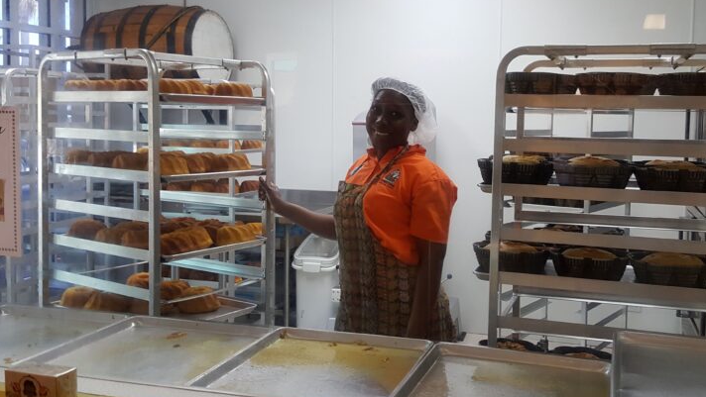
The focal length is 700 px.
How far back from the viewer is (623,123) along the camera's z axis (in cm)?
184

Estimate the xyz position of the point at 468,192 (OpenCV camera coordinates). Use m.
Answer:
(0.33, -0.02, 1.95)

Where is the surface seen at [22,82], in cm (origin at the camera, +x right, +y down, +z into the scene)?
(-84, -30, 184)

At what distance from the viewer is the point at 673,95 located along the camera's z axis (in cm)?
174

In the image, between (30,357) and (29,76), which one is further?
(29,76)

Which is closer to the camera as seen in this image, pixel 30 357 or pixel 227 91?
pixel 30 357

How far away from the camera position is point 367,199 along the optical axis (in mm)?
1928

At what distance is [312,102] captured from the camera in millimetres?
1937

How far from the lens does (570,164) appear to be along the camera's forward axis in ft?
6.27

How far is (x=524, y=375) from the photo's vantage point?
132cm

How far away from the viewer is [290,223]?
217cm

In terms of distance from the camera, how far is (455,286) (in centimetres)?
199

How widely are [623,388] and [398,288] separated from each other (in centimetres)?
81

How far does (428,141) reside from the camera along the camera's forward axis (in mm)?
1923

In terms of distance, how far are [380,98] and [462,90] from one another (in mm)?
236

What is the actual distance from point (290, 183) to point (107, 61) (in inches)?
24.0

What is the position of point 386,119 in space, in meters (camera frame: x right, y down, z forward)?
(0.09, -0.22, 1.90)

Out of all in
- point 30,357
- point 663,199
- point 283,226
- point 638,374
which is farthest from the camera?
point 283,226

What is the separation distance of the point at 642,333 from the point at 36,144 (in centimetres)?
163

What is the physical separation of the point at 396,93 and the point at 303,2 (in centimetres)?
36

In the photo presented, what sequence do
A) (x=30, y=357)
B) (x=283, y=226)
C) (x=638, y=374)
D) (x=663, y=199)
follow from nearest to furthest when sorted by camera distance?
(x=638, y=374)
(x=30, y=357)
(x=663, y=199)
(x=283, y=226)

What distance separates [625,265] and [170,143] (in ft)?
4.95

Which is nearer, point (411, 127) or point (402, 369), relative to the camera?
point (402, 369)
